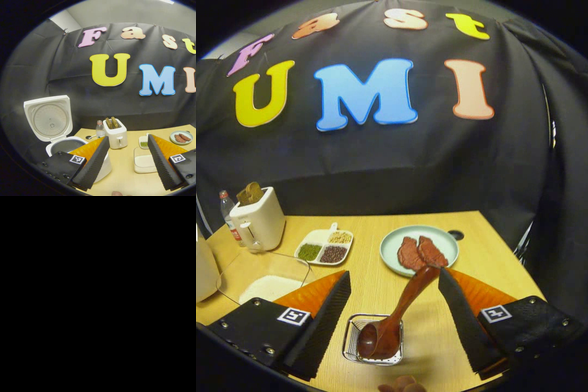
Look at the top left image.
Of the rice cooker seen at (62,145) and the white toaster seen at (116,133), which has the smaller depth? rice cooker
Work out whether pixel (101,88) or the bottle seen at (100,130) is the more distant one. pixel (101,88)
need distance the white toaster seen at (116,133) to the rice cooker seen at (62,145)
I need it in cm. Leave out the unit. 36.2
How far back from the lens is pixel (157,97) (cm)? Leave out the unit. 63.4
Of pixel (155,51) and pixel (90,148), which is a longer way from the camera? pixel (155,51)
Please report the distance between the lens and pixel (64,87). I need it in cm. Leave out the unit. 86.1
